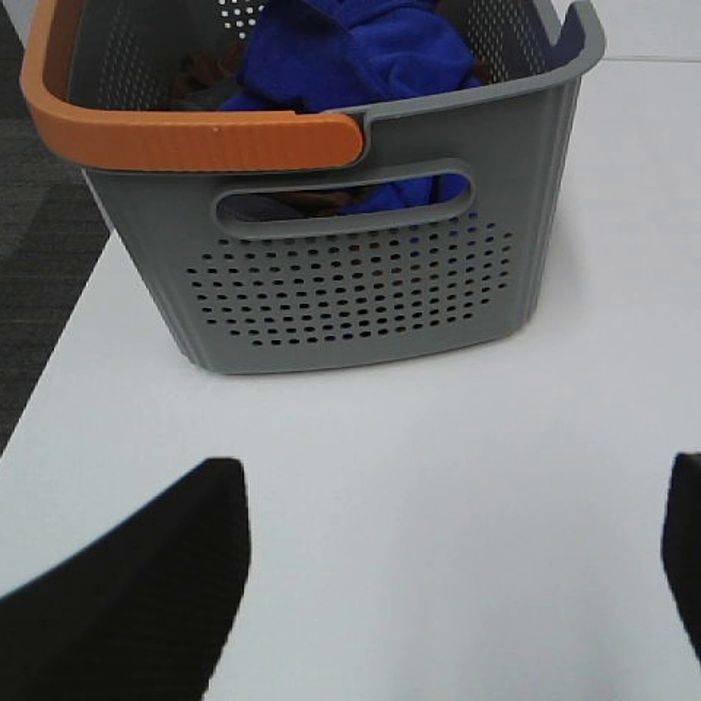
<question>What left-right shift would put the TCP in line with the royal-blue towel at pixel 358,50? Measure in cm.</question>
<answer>Left by 5.7 cm.</answer>
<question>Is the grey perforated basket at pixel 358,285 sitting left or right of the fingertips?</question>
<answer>Left.</answer>
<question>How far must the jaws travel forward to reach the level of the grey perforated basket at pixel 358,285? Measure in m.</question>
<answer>About 0.265 m.</answer>
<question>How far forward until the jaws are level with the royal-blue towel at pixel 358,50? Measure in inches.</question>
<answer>About 15.6 in.</answer>
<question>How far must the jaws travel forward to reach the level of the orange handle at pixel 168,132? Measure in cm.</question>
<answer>About 19.8 cm.</answer>
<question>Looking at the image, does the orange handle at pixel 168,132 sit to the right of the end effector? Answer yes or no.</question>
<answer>No.</answer>
